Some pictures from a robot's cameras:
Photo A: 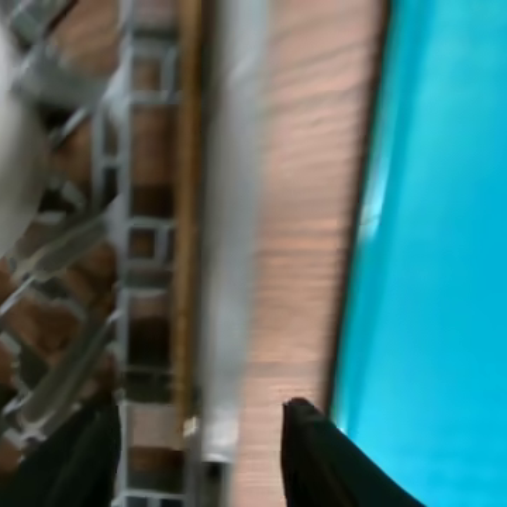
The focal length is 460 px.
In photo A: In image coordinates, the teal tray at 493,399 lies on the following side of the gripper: right.
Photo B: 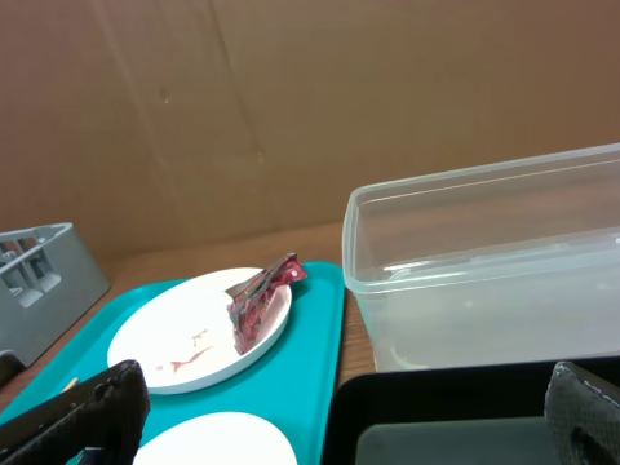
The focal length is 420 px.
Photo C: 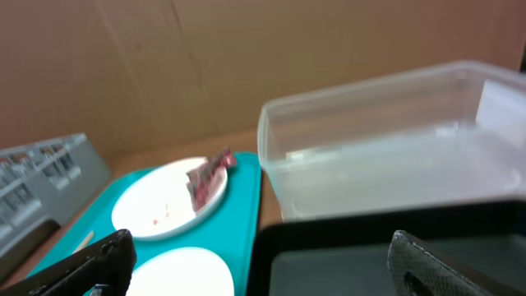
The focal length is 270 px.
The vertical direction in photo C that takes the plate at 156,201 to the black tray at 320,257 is down.
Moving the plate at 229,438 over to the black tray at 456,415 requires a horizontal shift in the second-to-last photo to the right.
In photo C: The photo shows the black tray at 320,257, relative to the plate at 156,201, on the right.
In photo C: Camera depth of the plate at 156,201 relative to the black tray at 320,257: farther.
